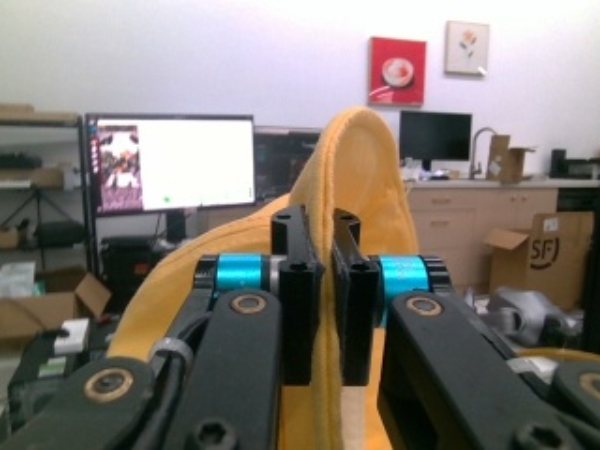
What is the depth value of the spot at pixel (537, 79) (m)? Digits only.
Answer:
3.64
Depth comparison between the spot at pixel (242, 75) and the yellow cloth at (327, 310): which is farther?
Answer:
spot at pixel (242, 75)
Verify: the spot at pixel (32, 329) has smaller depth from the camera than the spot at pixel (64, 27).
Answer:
yep
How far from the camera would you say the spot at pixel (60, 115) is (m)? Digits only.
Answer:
2.37
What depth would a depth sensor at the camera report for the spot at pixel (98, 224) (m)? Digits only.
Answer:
2.67
